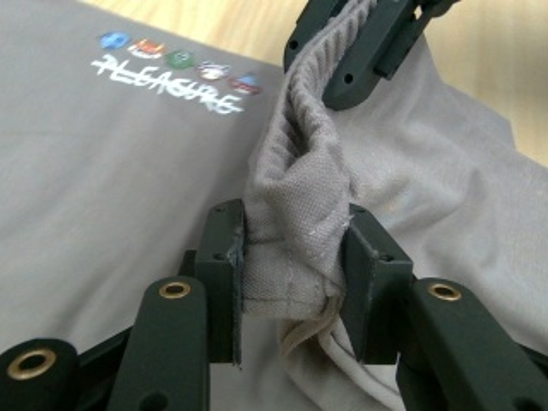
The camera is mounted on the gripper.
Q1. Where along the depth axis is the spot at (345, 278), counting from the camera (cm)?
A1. It's 8.8 cm away.

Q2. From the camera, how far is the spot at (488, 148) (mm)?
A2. 242 mm.

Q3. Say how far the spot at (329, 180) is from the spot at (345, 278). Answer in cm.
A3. Estimated: 2.3 cm.

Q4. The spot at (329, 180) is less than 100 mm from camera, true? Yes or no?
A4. yes

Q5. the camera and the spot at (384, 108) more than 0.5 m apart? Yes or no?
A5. no

